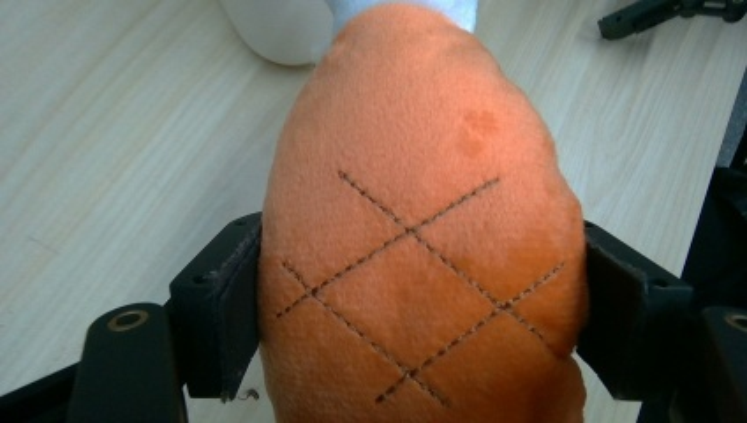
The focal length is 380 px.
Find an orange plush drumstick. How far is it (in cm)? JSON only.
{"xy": [423, 238], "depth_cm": 6.9}
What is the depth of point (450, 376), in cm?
6.8
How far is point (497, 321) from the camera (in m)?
0.068
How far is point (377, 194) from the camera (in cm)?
7.1
